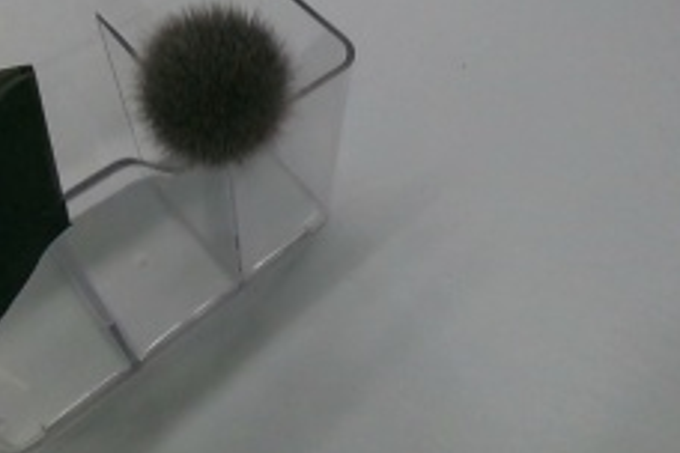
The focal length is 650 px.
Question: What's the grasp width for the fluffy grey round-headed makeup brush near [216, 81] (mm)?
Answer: Around 23 mm, I'd say.

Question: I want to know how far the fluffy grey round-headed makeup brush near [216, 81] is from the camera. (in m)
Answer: Depth: 0.102 m.

